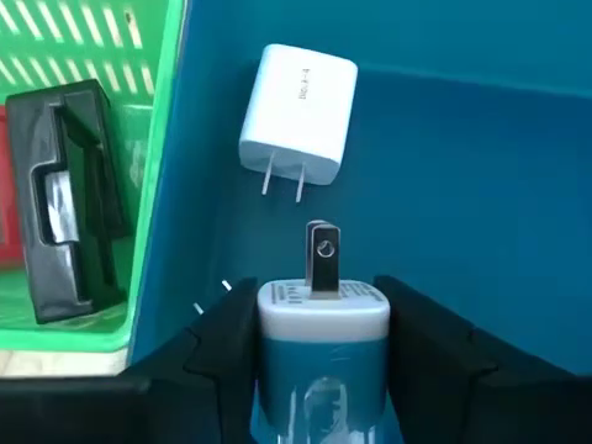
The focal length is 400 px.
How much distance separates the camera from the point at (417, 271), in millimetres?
Its depth is about 169 mm.
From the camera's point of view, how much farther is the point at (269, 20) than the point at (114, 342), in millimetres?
About 73 mm.
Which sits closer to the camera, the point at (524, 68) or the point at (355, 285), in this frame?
Looks like the point at (355, 285).
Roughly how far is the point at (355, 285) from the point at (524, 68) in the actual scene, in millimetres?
Close to 156 mm.
